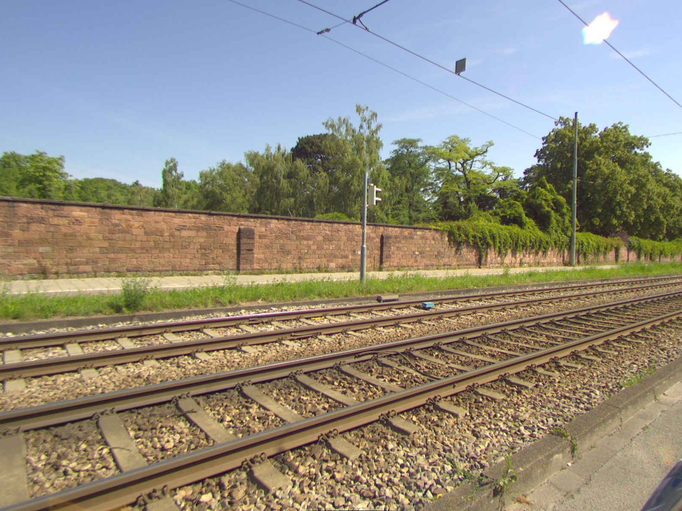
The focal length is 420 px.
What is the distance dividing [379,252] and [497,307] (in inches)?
358

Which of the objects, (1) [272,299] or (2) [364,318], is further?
(1) [272,299]

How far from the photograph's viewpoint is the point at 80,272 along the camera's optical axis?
1203 cm

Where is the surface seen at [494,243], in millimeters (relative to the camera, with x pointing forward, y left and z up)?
(24223, -8911, 677)

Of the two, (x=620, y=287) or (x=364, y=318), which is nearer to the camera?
(x=364, y=318)

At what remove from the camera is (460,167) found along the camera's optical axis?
4652 cm

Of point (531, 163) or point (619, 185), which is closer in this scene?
point (619, 185)

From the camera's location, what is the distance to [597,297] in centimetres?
1395

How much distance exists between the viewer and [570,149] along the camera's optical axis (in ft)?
151

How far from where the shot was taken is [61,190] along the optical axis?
67.1m

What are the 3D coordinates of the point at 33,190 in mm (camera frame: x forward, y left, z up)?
(61058, 43315, 8887)

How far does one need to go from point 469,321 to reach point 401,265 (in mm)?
11306

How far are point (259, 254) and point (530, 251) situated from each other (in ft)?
66.3

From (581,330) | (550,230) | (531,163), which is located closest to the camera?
(581,330)

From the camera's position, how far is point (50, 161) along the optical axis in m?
62.0

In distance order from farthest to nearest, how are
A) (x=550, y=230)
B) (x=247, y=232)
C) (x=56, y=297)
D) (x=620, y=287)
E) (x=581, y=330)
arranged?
(x=550, y=230) > (x=620, y=287) > (x=247, y=232) > (x=56, y=297) > (x=581, y=330)

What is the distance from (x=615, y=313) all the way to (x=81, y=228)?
46.9 ft

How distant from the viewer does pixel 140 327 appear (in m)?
6.72

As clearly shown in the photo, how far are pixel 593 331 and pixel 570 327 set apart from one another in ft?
1.52

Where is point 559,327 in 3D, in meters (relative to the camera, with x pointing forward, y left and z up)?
(8.38, -4.39, -1.39)

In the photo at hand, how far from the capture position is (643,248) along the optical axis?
46.8 meters

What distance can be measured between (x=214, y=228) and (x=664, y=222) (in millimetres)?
65707

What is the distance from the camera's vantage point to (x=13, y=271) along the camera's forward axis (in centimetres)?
1115
